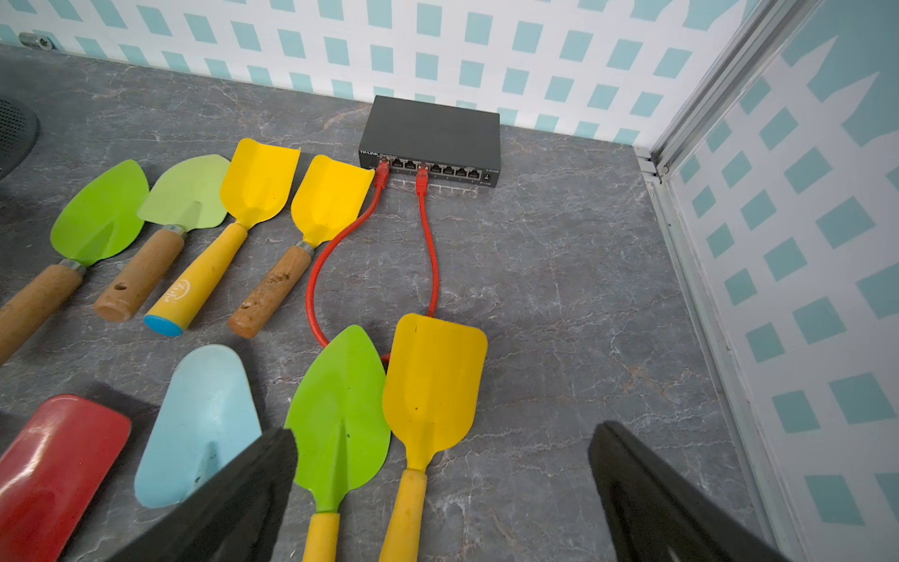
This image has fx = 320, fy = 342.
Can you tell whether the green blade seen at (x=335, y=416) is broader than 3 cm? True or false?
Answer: true
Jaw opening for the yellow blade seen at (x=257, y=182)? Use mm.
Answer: 67
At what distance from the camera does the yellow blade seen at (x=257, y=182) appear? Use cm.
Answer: 33.0
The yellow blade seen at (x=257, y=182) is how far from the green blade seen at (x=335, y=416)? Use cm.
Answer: 24.0
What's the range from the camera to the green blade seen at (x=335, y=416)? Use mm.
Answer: 234
